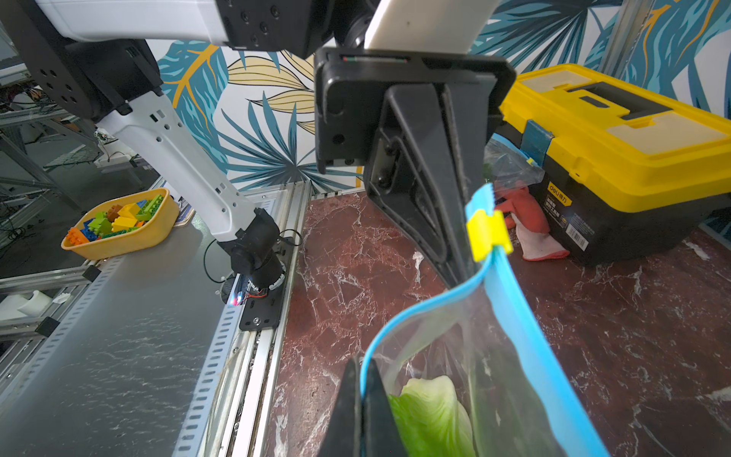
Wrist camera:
If you counted objects on each side of the photo's vertical midline, which side's count, right or left, would leave out the yellow slider at (488,235)?

Left.

Should a planner that only sees the left half of the picture be able to grasp the yellow toolbox at (616,150)?

No.

